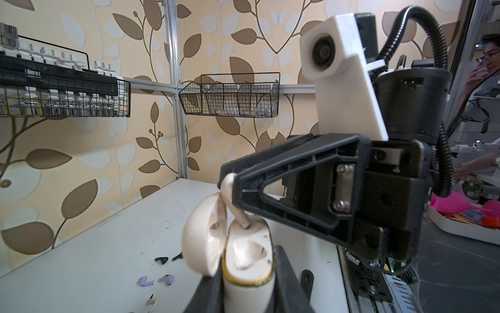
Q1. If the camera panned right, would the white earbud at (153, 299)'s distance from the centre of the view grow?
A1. yes

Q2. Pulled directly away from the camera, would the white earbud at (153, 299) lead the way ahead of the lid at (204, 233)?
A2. yes

